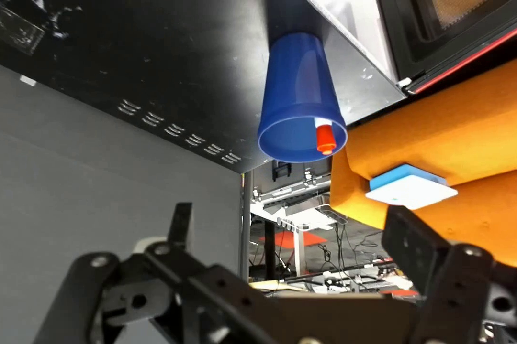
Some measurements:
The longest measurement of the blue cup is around 5 in.
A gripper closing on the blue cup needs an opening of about 3 in.
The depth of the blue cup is 13 in.
